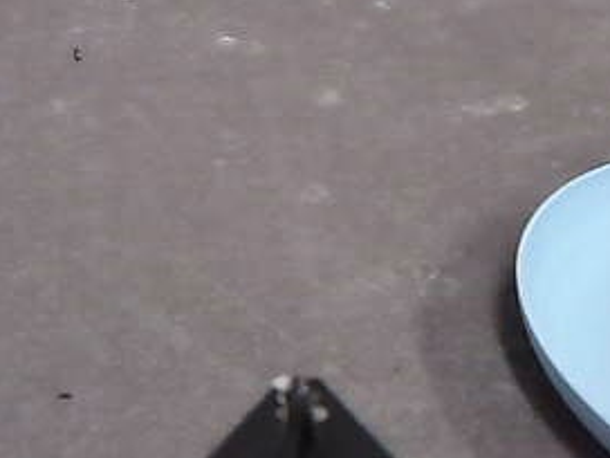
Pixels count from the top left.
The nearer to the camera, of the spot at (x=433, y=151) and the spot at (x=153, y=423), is the spot at (x=153, y=423).
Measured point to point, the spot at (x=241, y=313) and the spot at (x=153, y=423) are 2.2 inches apart.
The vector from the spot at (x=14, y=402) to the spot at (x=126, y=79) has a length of 8.6 inches.
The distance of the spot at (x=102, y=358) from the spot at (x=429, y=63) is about 10.3 inches.
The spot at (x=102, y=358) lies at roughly 12.4 inches from the camera.
